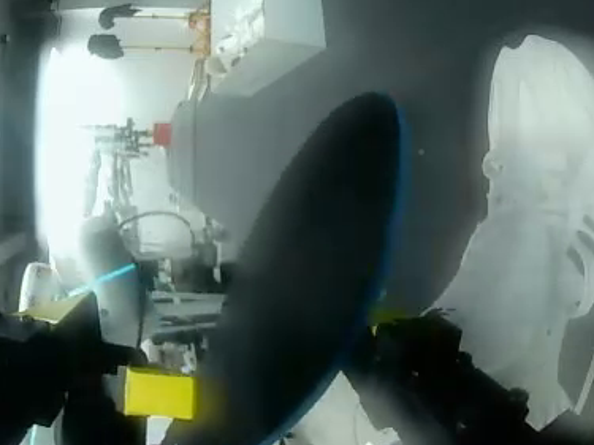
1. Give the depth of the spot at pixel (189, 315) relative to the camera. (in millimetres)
2120 millimetres
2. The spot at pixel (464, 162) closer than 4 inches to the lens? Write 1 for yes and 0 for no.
0
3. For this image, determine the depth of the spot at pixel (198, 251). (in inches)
148.2 inches
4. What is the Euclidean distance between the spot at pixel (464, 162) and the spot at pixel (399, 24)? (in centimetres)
16.3 centimetres
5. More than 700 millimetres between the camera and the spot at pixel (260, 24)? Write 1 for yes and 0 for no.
0
